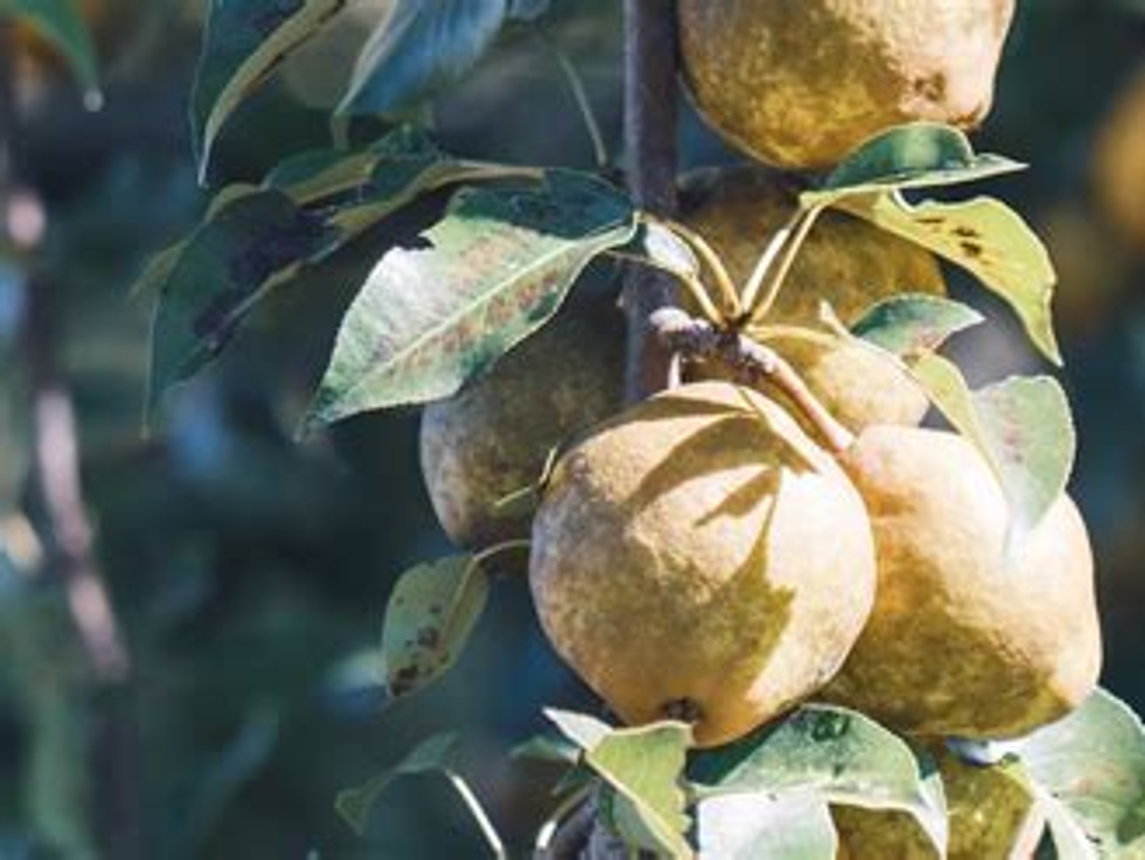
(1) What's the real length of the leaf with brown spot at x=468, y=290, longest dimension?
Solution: 0.078 meters.
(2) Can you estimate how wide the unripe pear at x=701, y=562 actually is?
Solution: 0.067 meters.
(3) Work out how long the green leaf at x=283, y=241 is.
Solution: 0.087 meters.
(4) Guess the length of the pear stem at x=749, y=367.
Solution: 0.046 meters.
